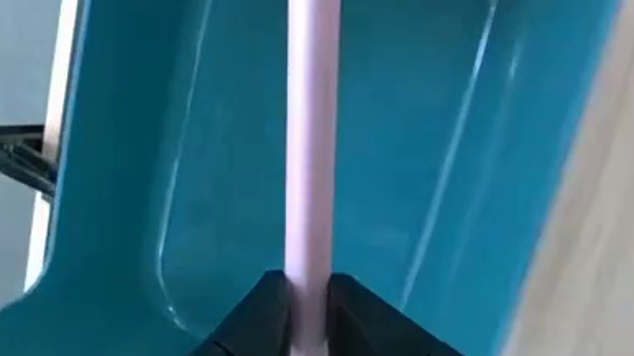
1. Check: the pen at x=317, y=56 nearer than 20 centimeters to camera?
yes
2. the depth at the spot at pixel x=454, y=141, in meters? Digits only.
0.266
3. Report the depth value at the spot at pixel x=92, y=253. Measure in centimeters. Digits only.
26.0
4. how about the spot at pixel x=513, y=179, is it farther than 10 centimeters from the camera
yes
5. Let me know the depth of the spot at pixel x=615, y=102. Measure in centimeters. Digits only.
25.1
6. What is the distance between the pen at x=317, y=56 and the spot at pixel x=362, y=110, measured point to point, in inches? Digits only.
7.0
